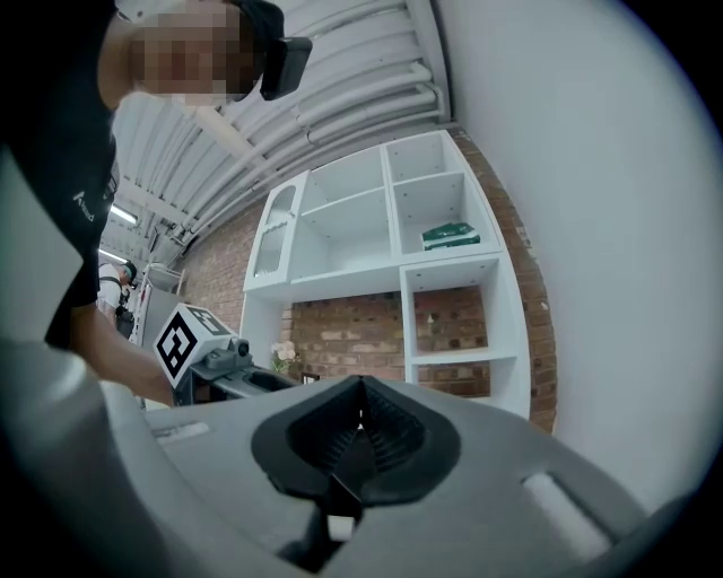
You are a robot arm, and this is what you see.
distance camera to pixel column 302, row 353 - 90.2 centimeters
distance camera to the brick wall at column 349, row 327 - 84.2 centimeters
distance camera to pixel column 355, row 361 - 78.1 centimeters
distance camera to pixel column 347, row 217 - 75.9 centimeters
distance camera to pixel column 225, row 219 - 201.9 centimeters
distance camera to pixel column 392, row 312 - 78.4 centimeters
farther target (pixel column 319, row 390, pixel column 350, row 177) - pixel column 350, row 177
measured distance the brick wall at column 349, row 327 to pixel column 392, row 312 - 23.1 centimeters
